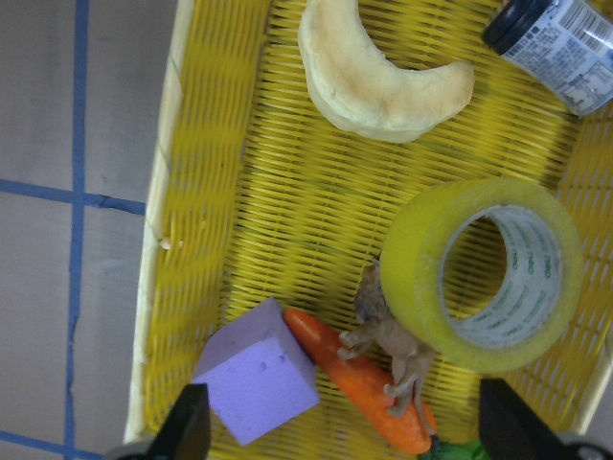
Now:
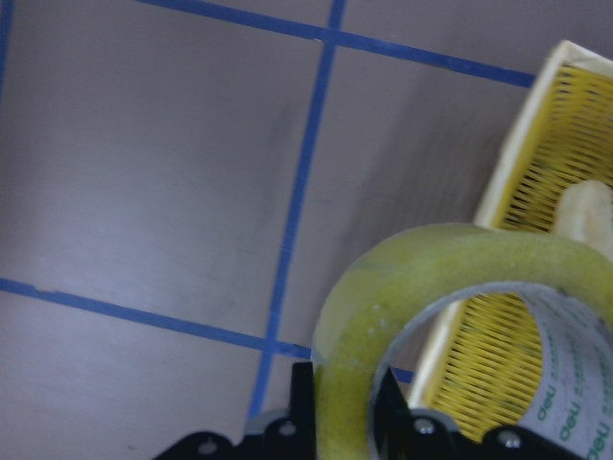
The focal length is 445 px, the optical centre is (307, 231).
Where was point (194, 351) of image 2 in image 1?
out of view
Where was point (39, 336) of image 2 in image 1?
out of view
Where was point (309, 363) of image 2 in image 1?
on the gripper
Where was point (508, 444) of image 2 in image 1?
on the gripper
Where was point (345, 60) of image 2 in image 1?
out of view
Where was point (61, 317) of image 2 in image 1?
out of view
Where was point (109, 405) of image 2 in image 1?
out of view
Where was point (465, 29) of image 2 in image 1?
out of view
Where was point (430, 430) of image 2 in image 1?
on the gripper
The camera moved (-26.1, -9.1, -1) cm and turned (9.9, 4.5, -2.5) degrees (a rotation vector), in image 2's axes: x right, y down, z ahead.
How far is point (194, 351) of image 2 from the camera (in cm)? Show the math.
Same point in image 1: out of view, so can't triangulate
Depth by eye ≈ 34.5 cm
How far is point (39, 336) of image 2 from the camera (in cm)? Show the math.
Same point in image 1: out of view, so can't triangulate
Depth by eye ≈ 34.9 cm
